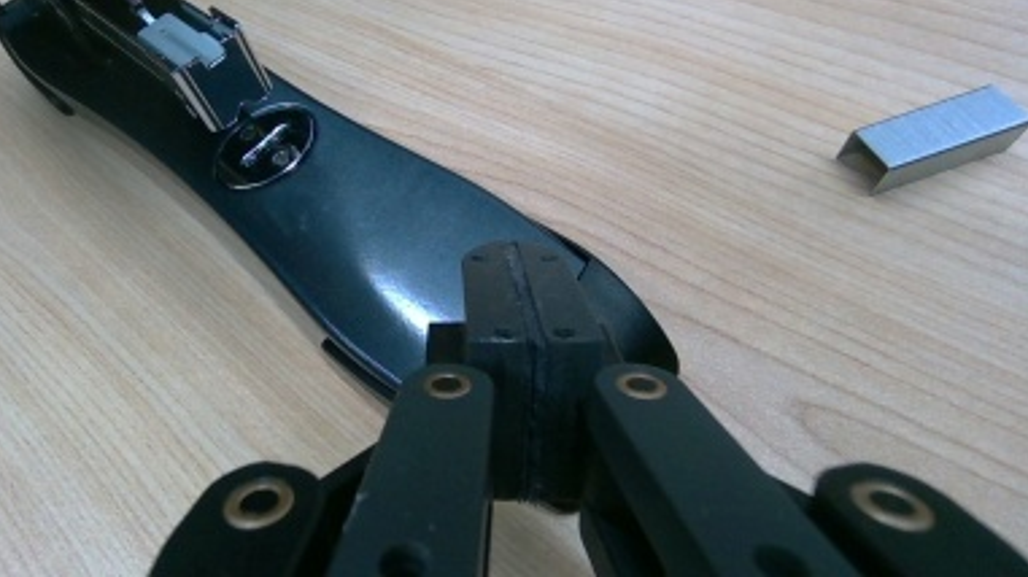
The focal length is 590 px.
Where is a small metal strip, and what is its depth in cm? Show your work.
Location: (964, 128)
Opposite edges: (926, 109), (945, 168)
Apparent size = sqrt((945 - 926)^2 + (168 - 109)^2) = 62 px
Real size: about 1.4 cm
Distance = focal length * real size / apparent size = 590 * 1.4 / 62 = 13.3 cm
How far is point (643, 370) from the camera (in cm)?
6.7
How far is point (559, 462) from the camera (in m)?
0.073
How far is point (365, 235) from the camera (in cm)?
13.2
